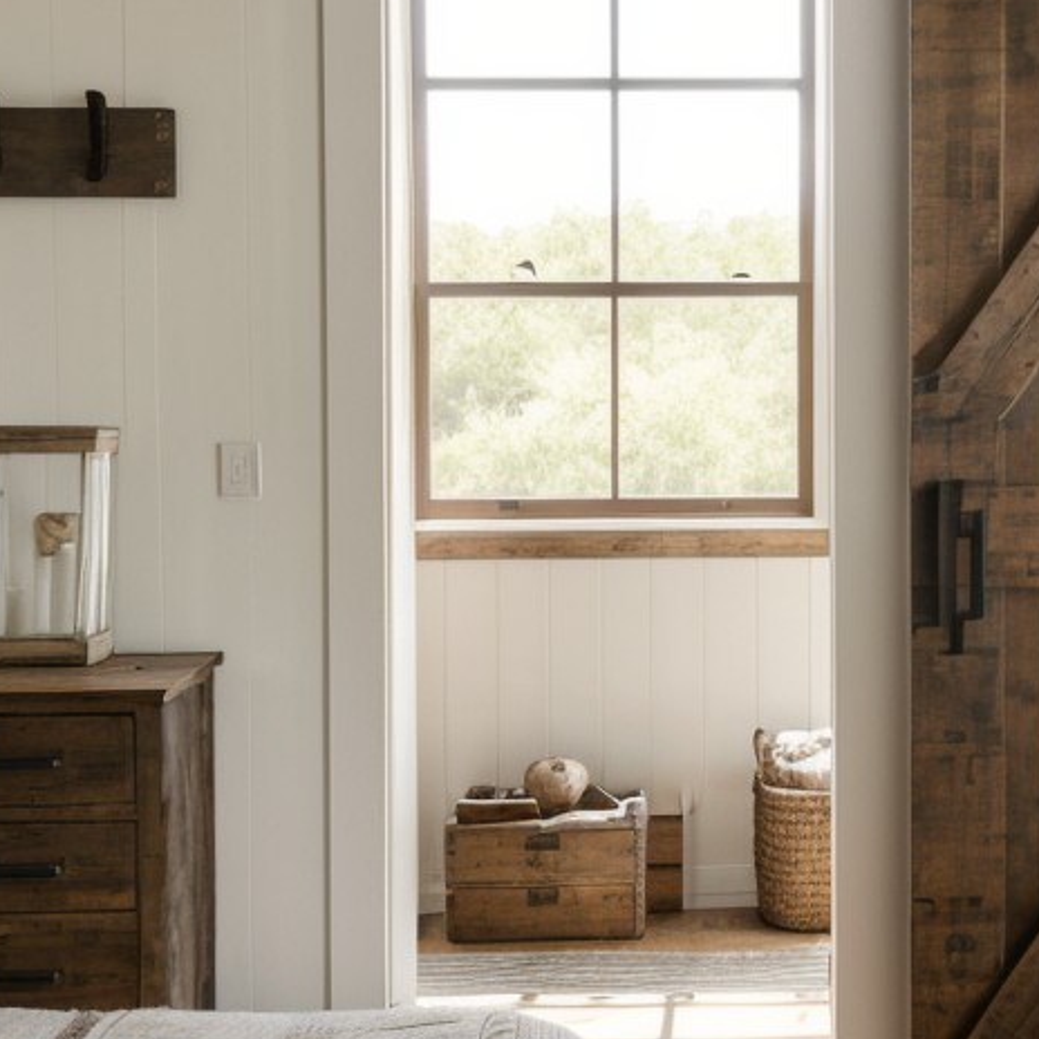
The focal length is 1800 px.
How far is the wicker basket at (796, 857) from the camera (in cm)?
440.6
